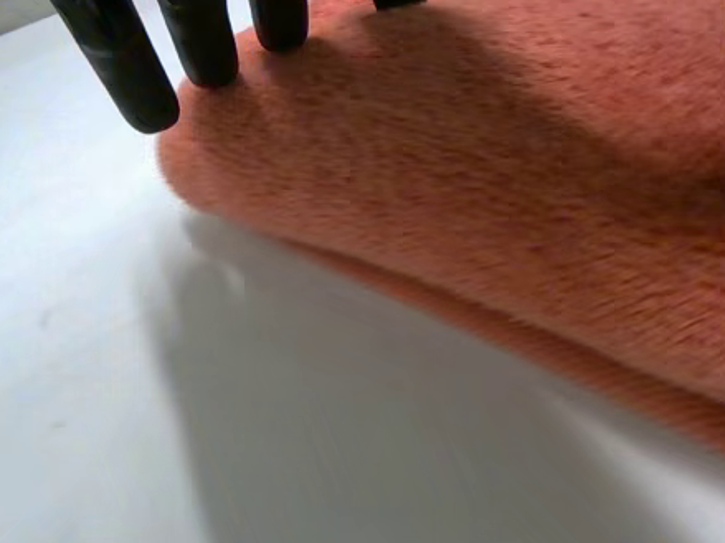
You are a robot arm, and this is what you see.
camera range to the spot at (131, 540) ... 131 millimetres
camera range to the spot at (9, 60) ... 489 millimetres
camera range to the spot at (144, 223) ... 229 millimetres
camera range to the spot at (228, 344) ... 168 millimetres
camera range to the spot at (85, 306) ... 200 millimetres
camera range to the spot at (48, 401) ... 171 millimetres
